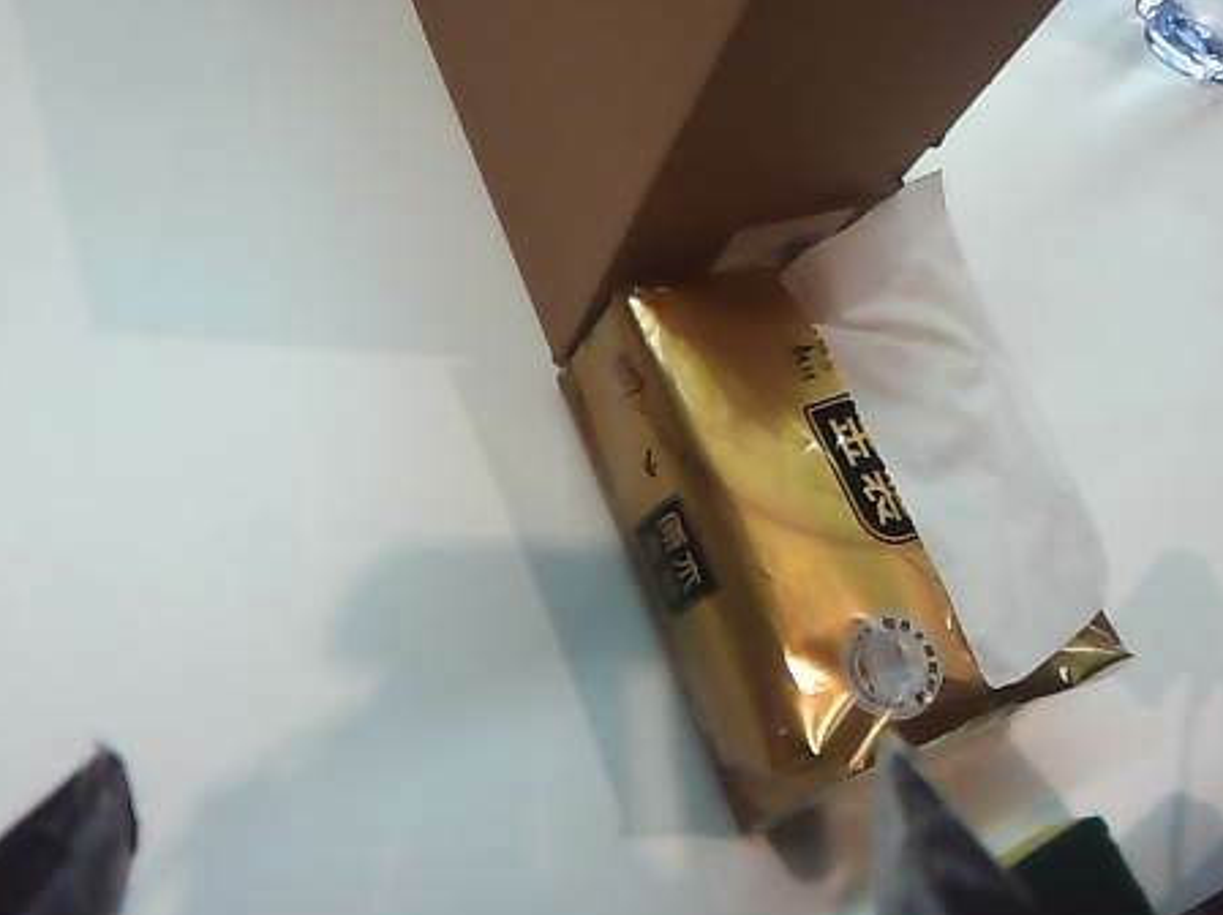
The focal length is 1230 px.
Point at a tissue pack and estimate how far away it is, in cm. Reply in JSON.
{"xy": [810, 627], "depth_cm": 29.6}
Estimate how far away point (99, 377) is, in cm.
32.9
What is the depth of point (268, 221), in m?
0.368
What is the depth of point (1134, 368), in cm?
44.9
